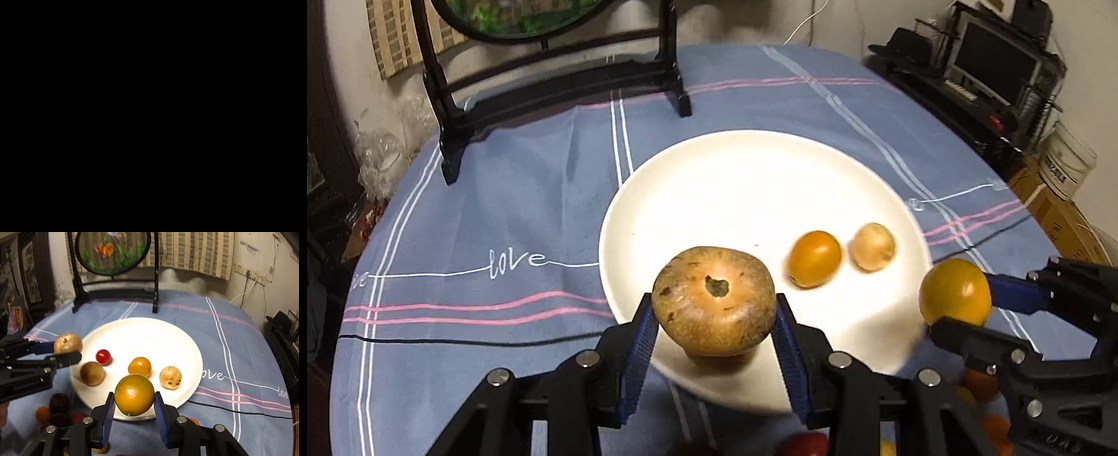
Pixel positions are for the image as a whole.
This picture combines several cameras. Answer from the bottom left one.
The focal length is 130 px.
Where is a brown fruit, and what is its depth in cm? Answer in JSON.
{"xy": [92, 373], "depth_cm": 21.4}
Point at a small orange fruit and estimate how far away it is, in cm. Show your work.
Location: (139, 366)
Opposite edges: (129, 364), (151, 368)
Size in the image = sqrt((151 - 129)^2 + (368 - 364)^2) = 22 px
Physical size ≈ 3.8 cm
Depth = focal length * physical size / size in the image = 130 * 3.8 / 22 = 22.5 cm
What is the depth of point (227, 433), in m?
0.054
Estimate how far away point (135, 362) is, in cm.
21.7
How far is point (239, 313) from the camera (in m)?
0.399
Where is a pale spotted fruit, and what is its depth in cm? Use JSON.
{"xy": [170, 377], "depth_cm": 19.7}
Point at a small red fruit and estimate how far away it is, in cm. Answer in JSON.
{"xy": [103, 357], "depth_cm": 24.7}
